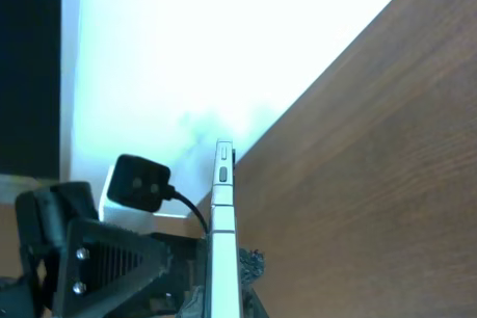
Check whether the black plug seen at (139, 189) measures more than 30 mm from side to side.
yes
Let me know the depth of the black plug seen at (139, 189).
approx. 288 mm
